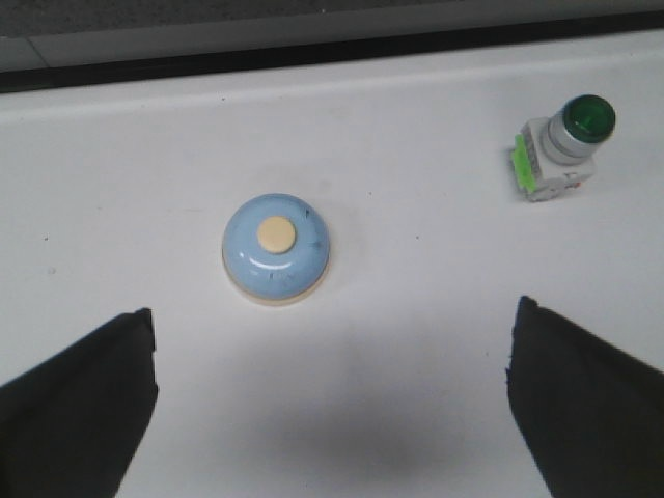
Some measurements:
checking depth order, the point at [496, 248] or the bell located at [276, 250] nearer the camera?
The bell located at [276, 250].

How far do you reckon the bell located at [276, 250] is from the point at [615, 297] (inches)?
Approx. 8.1 in.

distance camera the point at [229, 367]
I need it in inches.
Approx. 11.2 in.

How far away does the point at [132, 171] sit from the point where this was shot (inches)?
Approx. 12.3 in.

